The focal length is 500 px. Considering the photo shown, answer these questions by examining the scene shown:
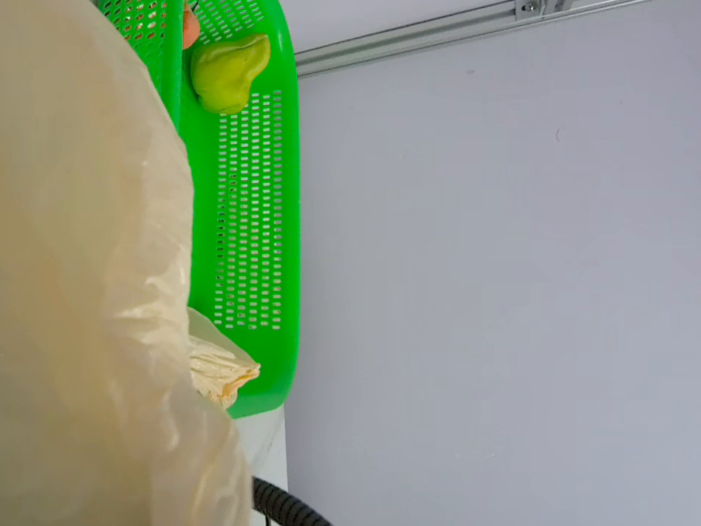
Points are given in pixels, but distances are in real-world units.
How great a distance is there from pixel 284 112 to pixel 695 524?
0.68 metres

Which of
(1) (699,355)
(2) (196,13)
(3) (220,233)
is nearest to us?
(2) (196,13)

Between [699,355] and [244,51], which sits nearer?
[244,51]

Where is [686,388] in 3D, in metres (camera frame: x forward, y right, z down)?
(0.750, 0.384, 0.141)

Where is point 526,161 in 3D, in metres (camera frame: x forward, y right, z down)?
(0.776, 0.224, -0.132)

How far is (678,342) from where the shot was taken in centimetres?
75.1

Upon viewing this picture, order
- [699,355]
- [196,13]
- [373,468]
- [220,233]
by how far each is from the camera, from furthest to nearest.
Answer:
[373,468] > [699,355] > [220,233] > [196,13]

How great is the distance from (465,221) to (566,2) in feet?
0.93

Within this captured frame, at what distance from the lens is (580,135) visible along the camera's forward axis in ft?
2.51

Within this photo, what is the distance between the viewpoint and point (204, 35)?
1.621 feet

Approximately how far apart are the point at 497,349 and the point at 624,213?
0.735 feet

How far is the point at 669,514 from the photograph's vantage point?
0.75 m

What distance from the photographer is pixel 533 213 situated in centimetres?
77.5

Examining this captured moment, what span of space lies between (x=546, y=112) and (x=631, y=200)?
0.480ft

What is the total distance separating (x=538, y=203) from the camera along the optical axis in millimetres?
774

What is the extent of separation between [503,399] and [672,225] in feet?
0.94

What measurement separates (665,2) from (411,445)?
634 mm

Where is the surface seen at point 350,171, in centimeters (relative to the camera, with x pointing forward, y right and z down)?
(81.5, -1.0, -13.7)

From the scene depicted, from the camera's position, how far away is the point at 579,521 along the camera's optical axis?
0.77 meters

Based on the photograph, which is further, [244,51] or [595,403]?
[595,403]

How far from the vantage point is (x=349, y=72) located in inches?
32.07

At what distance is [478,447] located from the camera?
2.580ft

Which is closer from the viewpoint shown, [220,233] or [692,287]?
[220,233]
